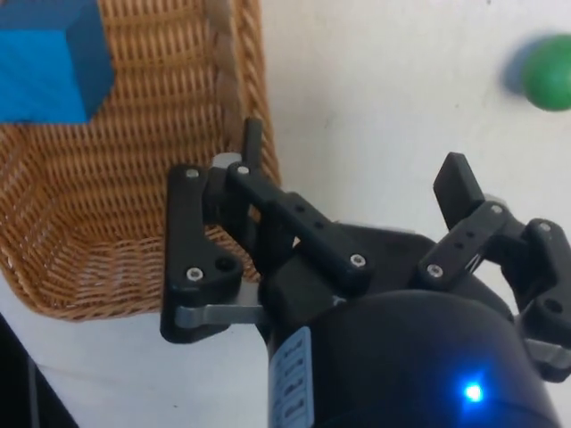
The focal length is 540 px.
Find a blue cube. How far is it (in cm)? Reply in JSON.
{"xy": [56, 69], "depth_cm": 26.4}
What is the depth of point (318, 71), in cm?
33.8
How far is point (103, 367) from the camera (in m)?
0.548
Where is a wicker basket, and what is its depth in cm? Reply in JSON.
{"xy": [82, 201], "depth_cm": 38.3}
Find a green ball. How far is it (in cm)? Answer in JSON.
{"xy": [546, 76], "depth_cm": 30.1}
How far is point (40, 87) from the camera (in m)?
0.271
